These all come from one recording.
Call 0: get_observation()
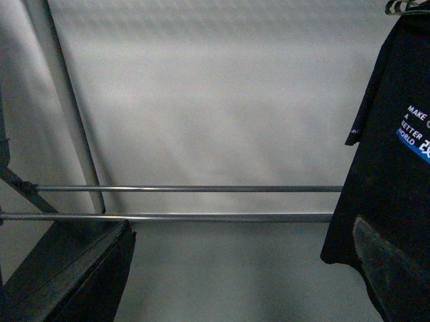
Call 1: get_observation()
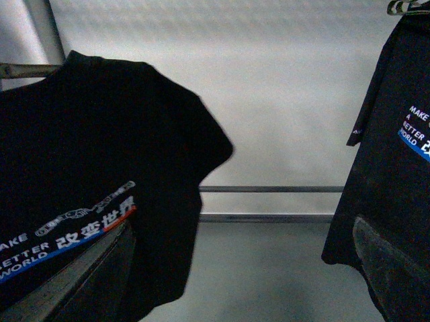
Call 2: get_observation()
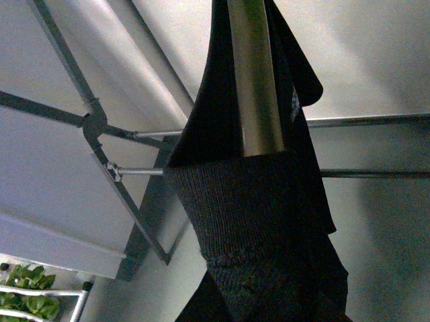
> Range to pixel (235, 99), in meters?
The camera is 0.099 m from pixel (235, 99).
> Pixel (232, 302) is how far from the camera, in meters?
Around 0.060 m.
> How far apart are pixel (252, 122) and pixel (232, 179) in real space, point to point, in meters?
I get 0.032 m.
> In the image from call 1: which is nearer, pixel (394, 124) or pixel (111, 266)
Pixel (111, 266) is nearer.
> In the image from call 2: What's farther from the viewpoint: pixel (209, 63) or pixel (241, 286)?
Pixel (209, 63) is further away.
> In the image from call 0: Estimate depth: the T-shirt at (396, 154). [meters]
It's 0.613 m away.
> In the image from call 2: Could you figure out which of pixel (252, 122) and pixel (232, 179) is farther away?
Pixel (252, 122), I'd say.
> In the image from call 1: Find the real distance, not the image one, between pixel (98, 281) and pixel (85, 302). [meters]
Approximately 0.006 m.
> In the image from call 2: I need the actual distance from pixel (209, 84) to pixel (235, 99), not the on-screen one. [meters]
~0.011 m
